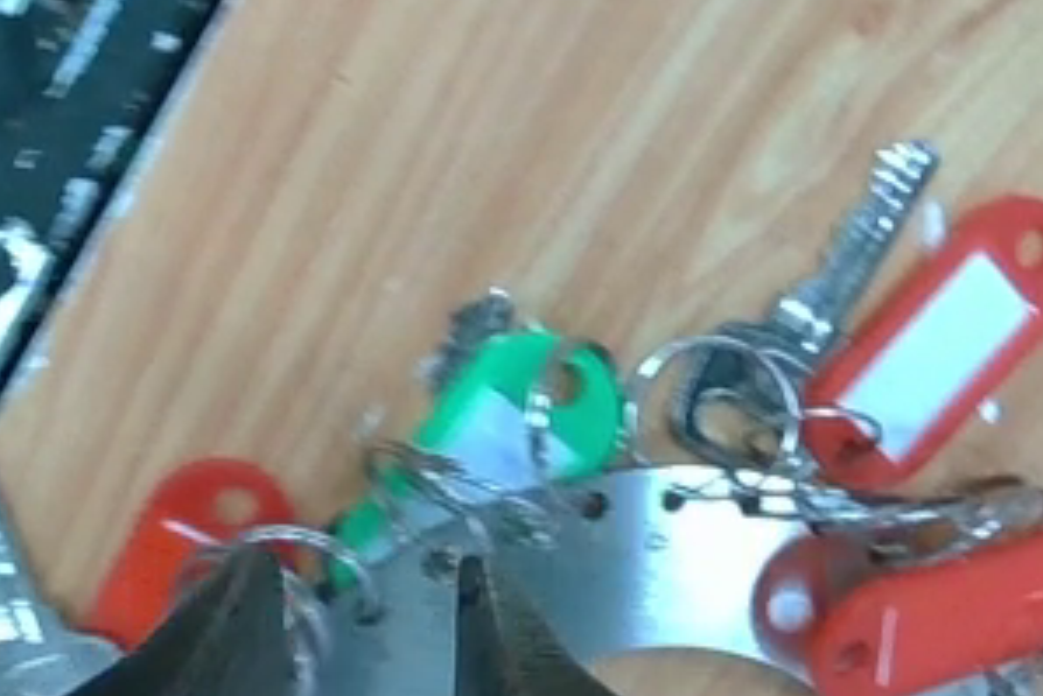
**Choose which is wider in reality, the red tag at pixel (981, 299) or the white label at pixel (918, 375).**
red tag

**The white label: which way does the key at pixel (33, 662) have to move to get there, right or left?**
right

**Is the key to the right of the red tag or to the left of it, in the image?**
left

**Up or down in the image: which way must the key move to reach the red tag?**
up

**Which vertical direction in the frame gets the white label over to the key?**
down

